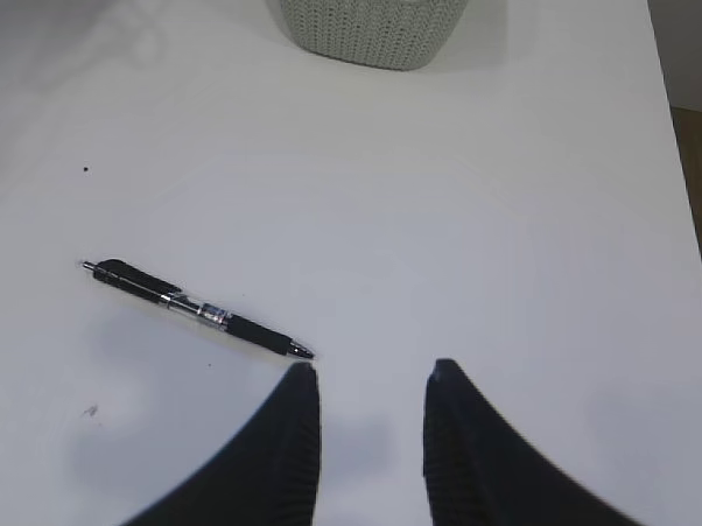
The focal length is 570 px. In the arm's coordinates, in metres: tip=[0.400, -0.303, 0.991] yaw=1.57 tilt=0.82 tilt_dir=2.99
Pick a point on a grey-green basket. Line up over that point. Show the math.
Grey-green basket: at (385, 34)
Going straight down, the gripper lands at: (301, 446)
Offset right in the image ≈ 0.053 m
Offset up in the image ≈ 0.289 m
Image right, in the arm's axes = (cos(yaw), sin(yaw)) = (cos(1.57), sin(1.57)) = (0.001, 1.000)
Image up, in the arm's axes = (-sin(yaw), cos(yaw)) = (-1.000, 0.001)
Move = offset right * image right + offset up * image up = 0.053 * (0.001, 1.000) + 0.289 * (-1.000, 0.001) = (-0.289, 0.053) m
Goal = tip + move = (0.400, -0.303) + (-0.289, 0.053) = (0.111, -0.250) m
Length of the move = sqrt((-0.289)^2 + 0.053^2) = 0.294 m
Lined up already (within 0.02 m)? 0.294 >= 0.02, so no
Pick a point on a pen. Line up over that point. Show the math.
Pen: at (114, 273)
Going straight down, the gripper lands at: (301, 446)
Offset right in the image ≈ -0.111 m
Offset up in the image ≈ 0.098 m
Image right, in the arm's axes = (cos(yaw), sin(yaw)) = (cos(1.57), sin(1.57)) = (0.001, 1.000)
Image up, in the arm's axes = (-sin(yaw), cos(yaw)) = (-1.000, 0.001)
Move = offset right * image right + offset up * image up = -0.111 * (0.001, 1.000) + 0.098 * (-1.000, 0.001) = (-0.098, -0.111) m
Goal = tip + move = (0.400, -0.303) + (-0.098, -0.111) = (0.302, -0.414) m
Length of the move = sqrt((-0.098)^2 + (-0.111)^2) = 0.148 m
Lined up already (within 0.02 m)? 0.148 >= 0.02, so no
